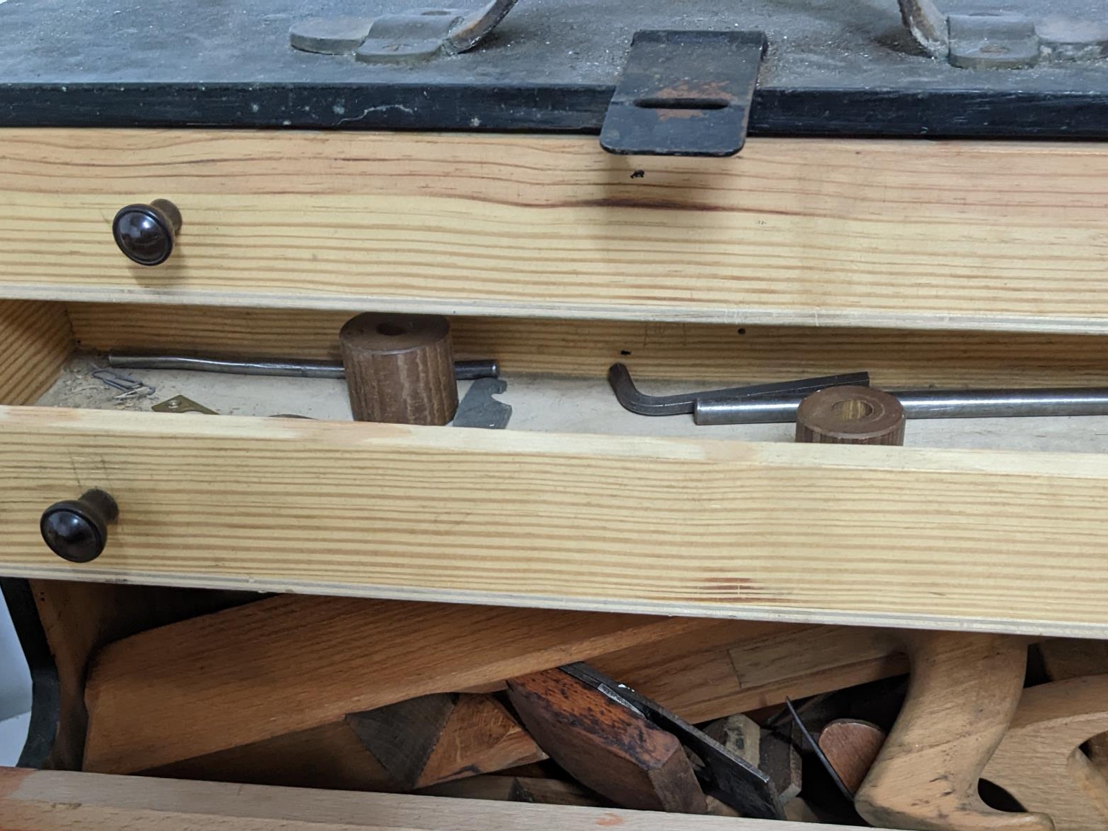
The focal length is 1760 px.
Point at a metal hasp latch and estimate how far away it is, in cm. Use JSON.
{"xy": [684, 94], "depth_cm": 51.6}
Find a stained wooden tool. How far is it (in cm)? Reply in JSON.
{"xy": [316, 671], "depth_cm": 69.0}
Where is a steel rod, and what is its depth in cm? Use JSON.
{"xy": [1033, 403], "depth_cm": 62.5}
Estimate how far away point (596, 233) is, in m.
0.546
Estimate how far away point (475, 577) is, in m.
0.552
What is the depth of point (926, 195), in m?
0.533
